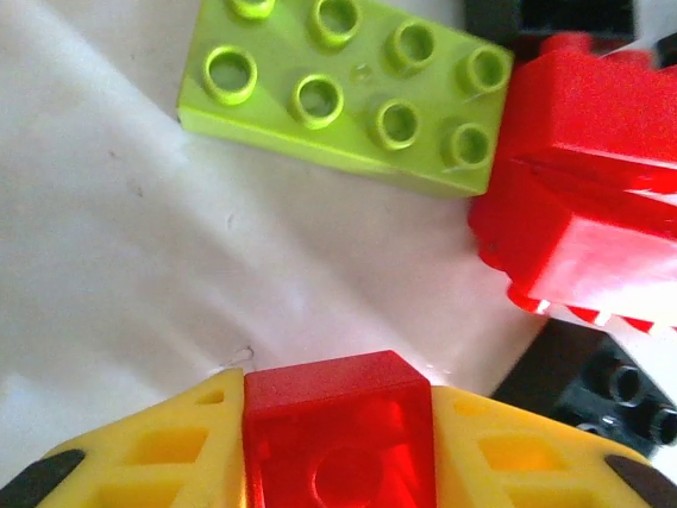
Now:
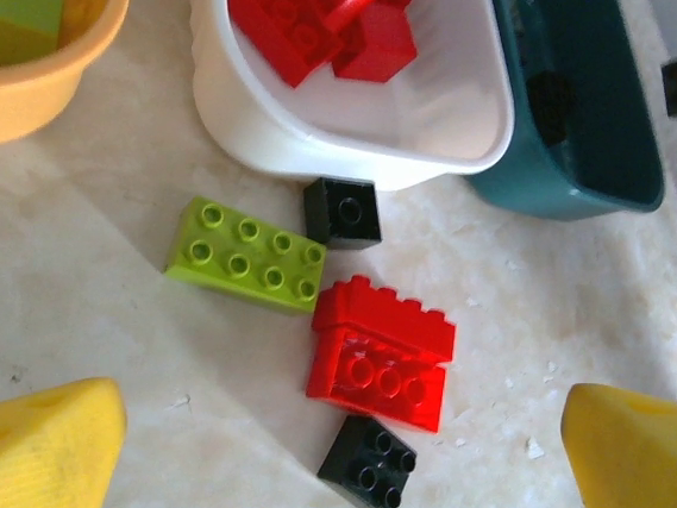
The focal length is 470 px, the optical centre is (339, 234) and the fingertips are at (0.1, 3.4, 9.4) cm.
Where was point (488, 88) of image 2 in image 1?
out of view
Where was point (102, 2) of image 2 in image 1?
out of view
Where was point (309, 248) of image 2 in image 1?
[477, 54]
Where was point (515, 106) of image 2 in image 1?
out of view
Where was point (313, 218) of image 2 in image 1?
out of view
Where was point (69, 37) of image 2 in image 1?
out of view
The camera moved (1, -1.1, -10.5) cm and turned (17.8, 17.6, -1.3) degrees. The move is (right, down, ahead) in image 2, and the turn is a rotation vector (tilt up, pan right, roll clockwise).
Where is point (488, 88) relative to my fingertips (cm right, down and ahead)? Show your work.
In image 1: out of view, so can't triangulate
Depth by eye ≈ 25.4 cm
Right of the camera = (x − centre x) × depth / focal length = (488 − 339) × 25.4 / 470 = 8.1 cm
Down from the camera = (y − centre y) × depth / focal length = (88 − 234) × 25.4 / 470 = -7.9 cm
From the fingertips = (right, down, depth) − fingertips = (8.1, -7.9, 25.4) − (0.1, 3.4, 9.4) = (8.0, -11.3, 16.0) cm
Would closing now pinch that exact spot? no
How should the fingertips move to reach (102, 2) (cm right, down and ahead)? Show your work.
In image 1: out of view, so can't triangulate
Depth by eye ≈ 14.6 cm
Right of the camera ≈ -7.5 cm
Down from the camera ≈ -7.3 cm
From the fingertips = (right, down, depth) − fingertips = (-7.5, -7.3, 14.6) − (0.1, 3.4, 9.4) = (-7.6, -10.7, 5.2) cm
Would closing now pinch that exact spot? no
